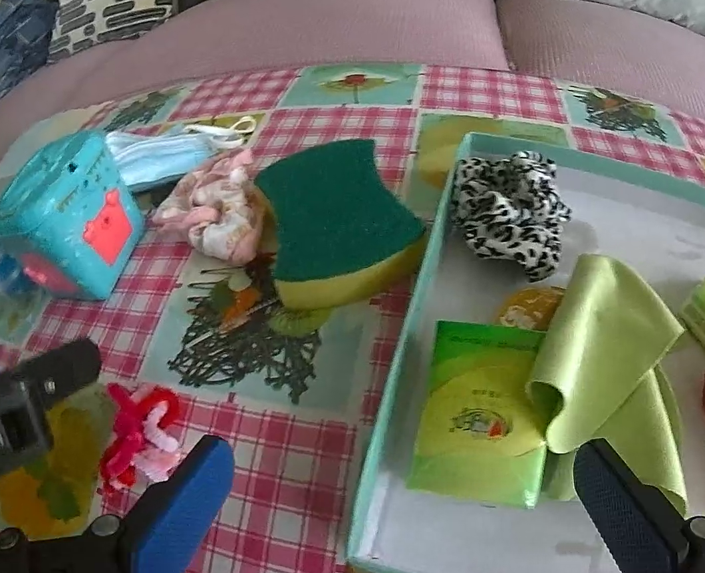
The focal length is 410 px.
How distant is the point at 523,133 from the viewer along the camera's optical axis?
0.272m

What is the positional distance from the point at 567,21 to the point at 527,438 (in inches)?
24.68

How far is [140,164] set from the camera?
0.255 m

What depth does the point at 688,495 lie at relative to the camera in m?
0.114

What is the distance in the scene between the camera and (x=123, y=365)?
200mm

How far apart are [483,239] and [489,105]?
0.175 metres

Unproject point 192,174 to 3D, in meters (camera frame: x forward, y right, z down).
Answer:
(0.258, -0.110, -0.077)

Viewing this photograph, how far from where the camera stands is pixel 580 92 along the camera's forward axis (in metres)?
0.304

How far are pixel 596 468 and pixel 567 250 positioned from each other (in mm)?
146

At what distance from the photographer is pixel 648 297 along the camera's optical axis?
0.132 meters

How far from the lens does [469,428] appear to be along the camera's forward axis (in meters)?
0.128

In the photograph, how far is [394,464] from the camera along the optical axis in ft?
0.495

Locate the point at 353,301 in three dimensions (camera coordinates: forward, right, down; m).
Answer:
(0.199, 0.000, 0.007)

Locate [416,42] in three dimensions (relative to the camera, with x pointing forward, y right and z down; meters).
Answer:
(0.409, 0.064, -0.284)

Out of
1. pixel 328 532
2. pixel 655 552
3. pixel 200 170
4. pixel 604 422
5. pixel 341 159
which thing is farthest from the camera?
pixel 200 170

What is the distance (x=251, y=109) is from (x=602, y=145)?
0.967 feet

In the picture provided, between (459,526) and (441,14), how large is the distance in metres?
0.594

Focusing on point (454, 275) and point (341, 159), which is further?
point (341, 159)

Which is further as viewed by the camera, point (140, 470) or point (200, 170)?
point (200, 170)

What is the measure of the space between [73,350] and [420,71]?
1.143 ft

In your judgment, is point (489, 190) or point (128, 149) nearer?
point (489, 190)

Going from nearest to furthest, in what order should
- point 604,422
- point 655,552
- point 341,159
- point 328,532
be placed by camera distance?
point 655,552
point 604,422
point 328,532
point 341,159

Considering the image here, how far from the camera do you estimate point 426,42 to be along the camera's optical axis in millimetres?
407
